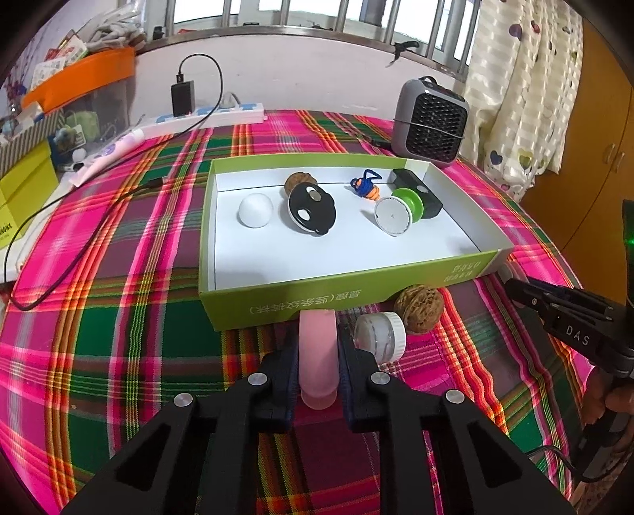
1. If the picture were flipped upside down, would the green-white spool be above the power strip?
Yes
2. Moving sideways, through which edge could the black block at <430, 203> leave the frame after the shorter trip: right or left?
Right
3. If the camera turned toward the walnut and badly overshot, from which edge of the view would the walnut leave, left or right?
Left
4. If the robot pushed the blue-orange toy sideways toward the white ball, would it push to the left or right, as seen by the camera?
Left
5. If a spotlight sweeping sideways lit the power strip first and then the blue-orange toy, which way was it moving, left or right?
Right
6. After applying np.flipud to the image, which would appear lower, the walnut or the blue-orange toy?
The blue-orange toy
